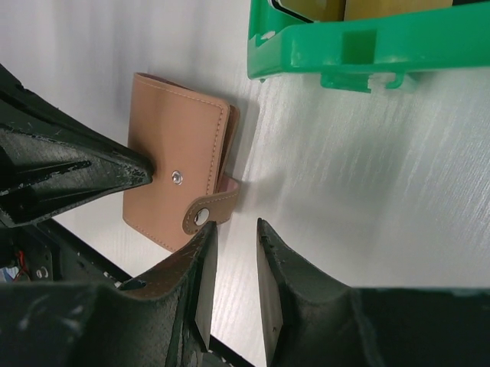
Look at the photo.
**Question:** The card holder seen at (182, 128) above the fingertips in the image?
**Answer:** Yes.

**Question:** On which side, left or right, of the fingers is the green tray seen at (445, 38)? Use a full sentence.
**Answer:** To reach the green tray, the hand has to go right.

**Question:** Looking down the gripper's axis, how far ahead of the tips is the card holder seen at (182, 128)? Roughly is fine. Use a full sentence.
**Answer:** Along the tool axis, the card holder sits beyond the tool tip by 5 centimetres.

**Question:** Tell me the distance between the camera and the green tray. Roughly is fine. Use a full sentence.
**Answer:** The distance between the camera and the green tray comes out to 5 centimetres.

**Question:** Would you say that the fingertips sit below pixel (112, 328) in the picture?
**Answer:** No.

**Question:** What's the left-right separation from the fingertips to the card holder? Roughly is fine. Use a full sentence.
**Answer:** The lateral move that lines the hand up with the card holder is 3 centimetres to the left.

